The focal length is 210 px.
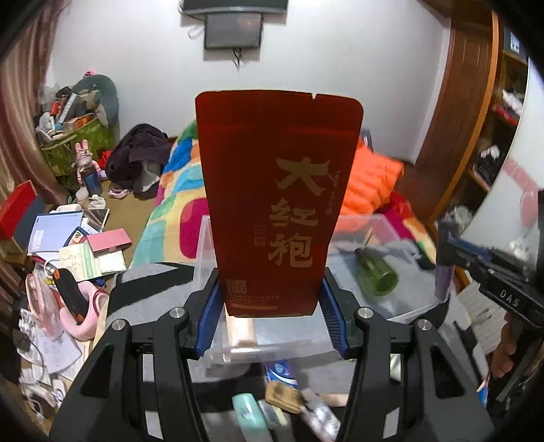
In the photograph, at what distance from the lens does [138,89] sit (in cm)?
113.9

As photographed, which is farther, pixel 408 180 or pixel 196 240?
pixel 408 180

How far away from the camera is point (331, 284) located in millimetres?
97

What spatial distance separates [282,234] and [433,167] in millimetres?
2430

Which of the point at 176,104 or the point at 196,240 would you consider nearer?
the point at 196,240

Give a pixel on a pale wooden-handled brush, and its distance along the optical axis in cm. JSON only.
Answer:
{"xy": [241, 328], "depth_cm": 20.2}

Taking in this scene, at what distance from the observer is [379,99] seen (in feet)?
4.993

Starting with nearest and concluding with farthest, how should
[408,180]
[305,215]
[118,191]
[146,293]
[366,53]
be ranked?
[305,215], [146,293], [118,191], [366,53], [408,180]

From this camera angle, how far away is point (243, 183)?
2.89 inches

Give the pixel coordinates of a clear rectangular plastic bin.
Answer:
(401, 306)

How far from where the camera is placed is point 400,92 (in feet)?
4.809

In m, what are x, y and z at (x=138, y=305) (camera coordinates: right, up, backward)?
(-0.173, -0.110, -0.212)

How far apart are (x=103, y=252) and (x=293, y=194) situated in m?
0.688

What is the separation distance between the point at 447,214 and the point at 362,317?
1.700 meters

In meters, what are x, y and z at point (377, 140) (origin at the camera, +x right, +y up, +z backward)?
(1.096, 0.818, -1.864)

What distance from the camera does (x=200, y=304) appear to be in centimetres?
8.1

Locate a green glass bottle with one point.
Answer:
[375, 275]

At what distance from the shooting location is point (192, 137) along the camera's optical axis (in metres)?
0.692

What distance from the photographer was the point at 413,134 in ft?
5.987

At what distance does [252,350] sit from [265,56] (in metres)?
1.687
